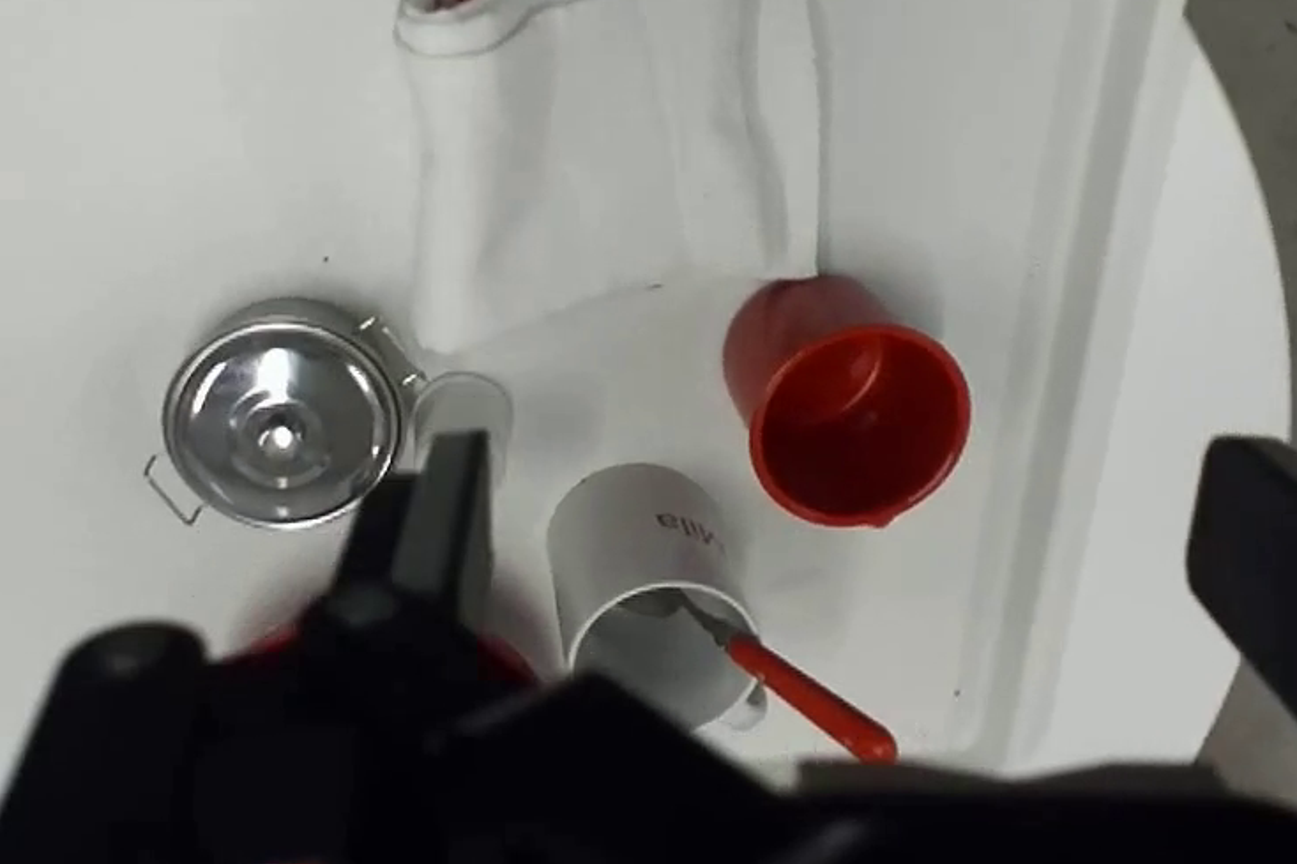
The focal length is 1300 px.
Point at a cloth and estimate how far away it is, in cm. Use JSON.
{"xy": [610, 64], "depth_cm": 50.6}
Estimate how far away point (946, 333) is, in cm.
60.4
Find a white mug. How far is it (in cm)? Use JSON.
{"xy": [640, 541], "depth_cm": 55.5}
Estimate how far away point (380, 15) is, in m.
0.521
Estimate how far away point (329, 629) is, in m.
0.112
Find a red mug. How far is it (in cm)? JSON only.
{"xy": [845, 386], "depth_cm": 60.5}
